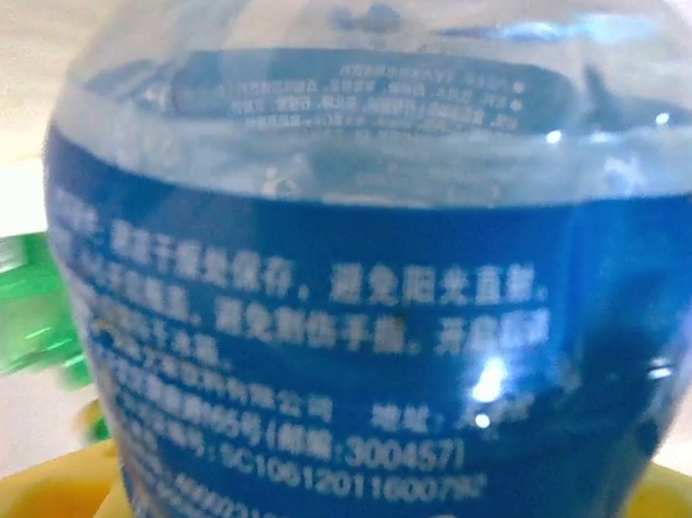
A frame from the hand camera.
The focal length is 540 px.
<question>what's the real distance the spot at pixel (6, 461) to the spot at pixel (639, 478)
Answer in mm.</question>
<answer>My estimate is 619 millimeters.</answer>
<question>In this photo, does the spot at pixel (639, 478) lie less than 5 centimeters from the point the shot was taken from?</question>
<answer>no</answer>
